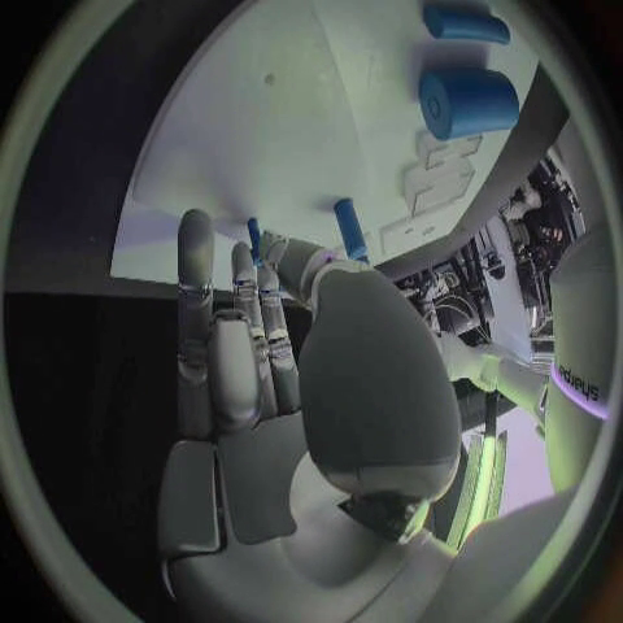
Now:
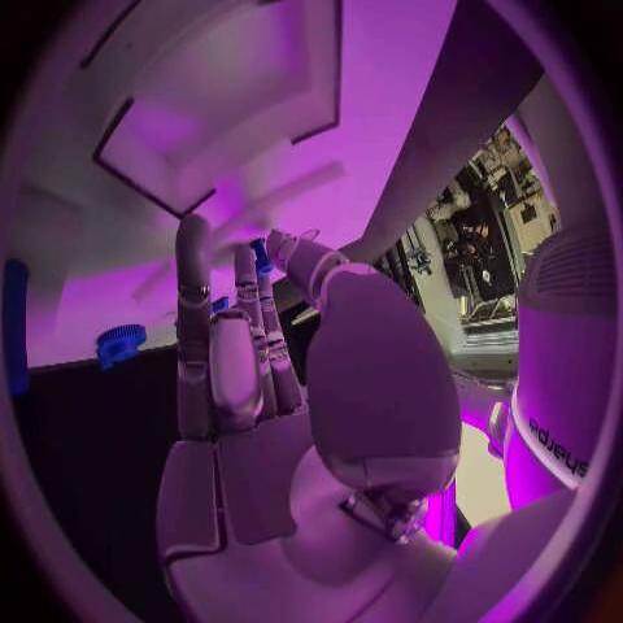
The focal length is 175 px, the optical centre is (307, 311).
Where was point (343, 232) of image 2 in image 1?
[441, 230]
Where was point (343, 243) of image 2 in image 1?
[438, 237]
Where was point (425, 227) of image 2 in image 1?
[497, 226]
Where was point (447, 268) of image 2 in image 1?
[518, 272]
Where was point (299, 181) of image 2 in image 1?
[436, 205]
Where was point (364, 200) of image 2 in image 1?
[456, 213]
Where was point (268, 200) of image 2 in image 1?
[422, 212]
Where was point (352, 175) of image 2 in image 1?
[455, 202]
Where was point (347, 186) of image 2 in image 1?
[451, 207]
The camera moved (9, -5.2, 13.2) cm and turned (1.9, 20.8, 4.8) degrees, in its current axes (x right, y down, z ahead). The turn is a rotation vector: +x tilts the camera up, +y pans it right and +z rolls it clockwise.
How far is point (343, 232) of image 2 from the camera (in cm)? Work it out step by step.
In image 1: (441, 230)
Lens distortion: too large to triangulate
Depth ≈ 20.8 cm
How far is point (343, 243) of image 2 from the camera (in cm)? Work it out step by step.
In image 1: (438, 237)
Lens distortion: too large to triangulate
Depth ≈ 24.7 cm
